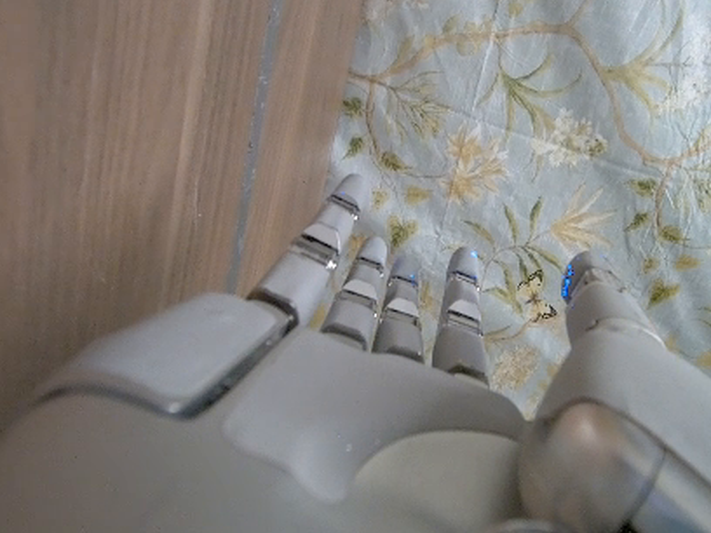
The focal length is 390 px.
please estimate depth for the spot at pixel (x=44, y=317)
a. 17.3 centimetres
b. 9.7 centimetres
a
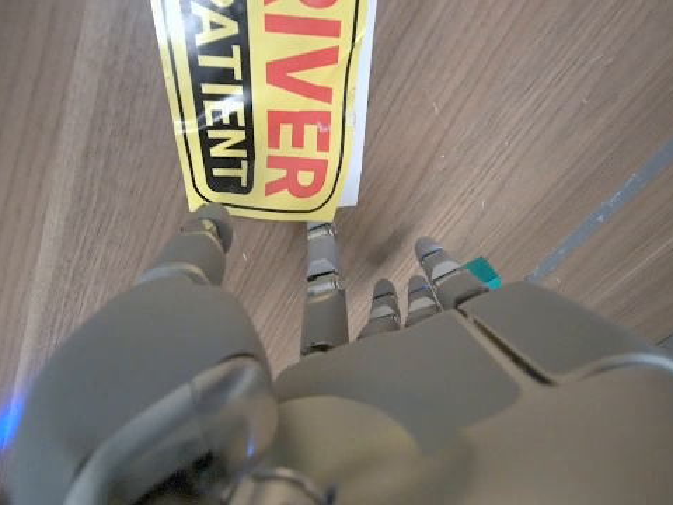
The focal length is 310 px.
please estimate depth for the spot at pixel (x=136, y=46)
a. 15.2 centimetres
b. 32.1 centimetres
a
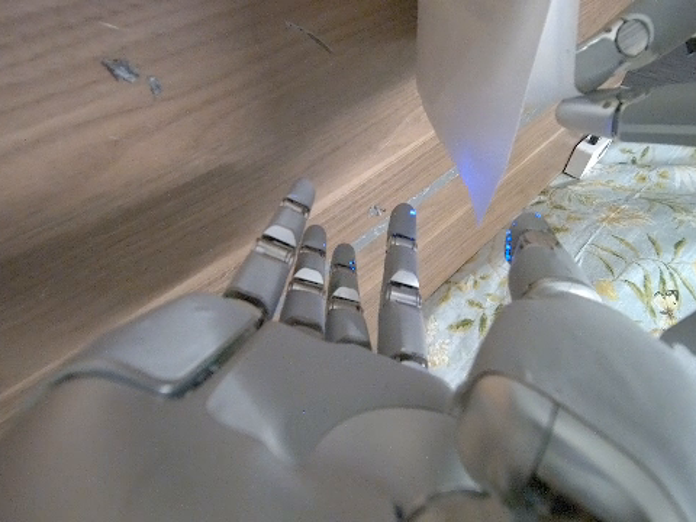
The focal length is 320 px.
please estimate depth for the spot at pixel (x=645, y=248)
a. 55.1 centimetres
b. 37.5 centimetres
a
